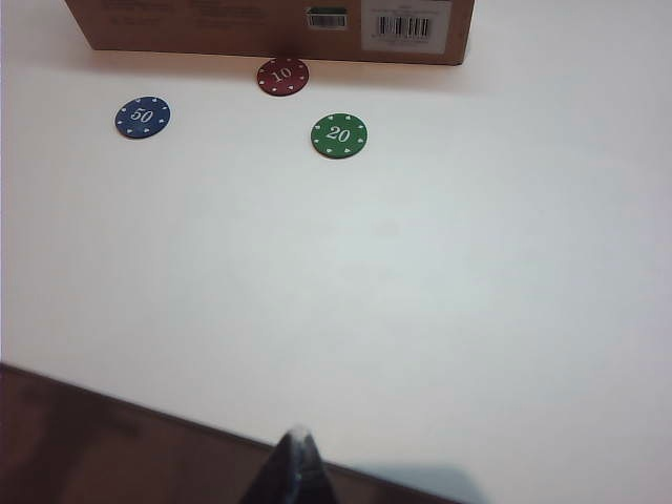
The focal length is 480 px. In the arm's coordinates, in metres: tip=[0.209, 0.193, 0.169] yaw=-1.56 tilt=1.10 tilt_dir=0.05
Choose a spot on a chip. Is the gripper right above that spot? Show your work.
Chip: at (143, 116)
Going straight down, the gripper lands at: (346, 498)
Offset right in the picture: about -0.150 m
Offset up in the picture: about 0.241 m
Picture right, in the arm's axes = (cos(yaw), sin(yaw)) = (cos(-1.56), sin(-1.56)) = (0.011, -1.000)
Picture up, in the arm's axes = (-sin(yaw), cos(yaw)) = (1.000, 0.011)
Move = offset right * picture right + offset up * picture up = -0.150 * (0.011, -1.000) + 0.241 * (1.000, 0.011) = (0.239, 0.153) m
Goal = tip + move = (0.209, 0.193) + (0.239, 0.153) = (0.448, 0.346) m
Length of the move = sqrt(0.239^2 + 0.153^2) = 0.284 m
Lined up (within 0.02 m)? 0.284 >= 0.02, so no
